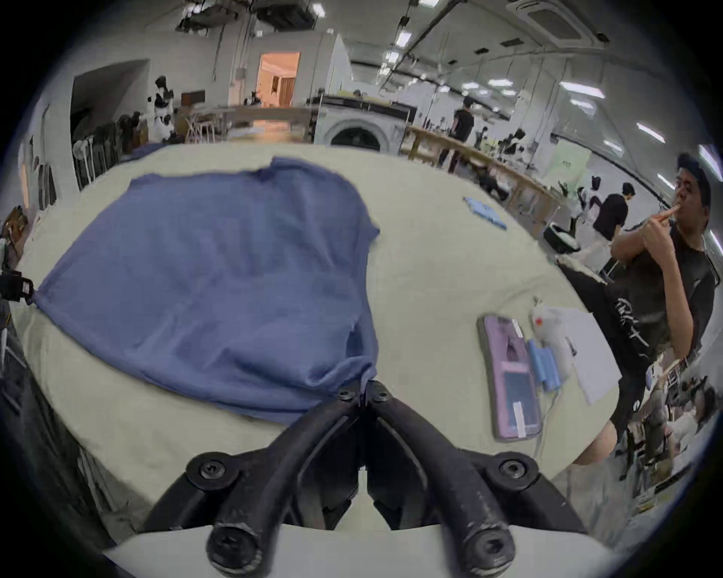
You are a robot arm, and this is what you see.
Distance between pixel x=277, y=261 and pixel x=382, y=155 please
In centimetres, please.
85.6 cm.
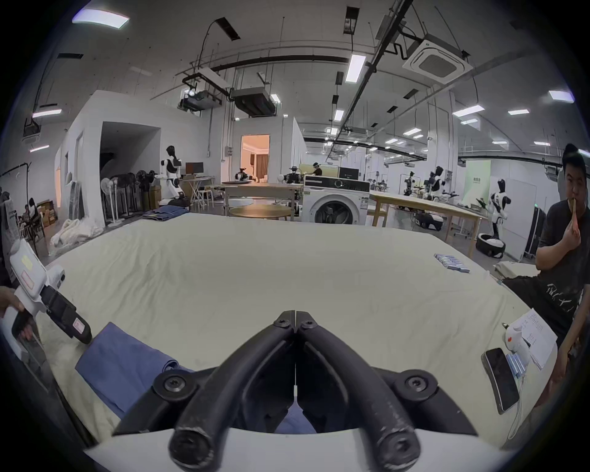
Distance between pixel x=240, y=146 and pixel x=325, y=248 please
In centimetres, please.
658.6 cm.
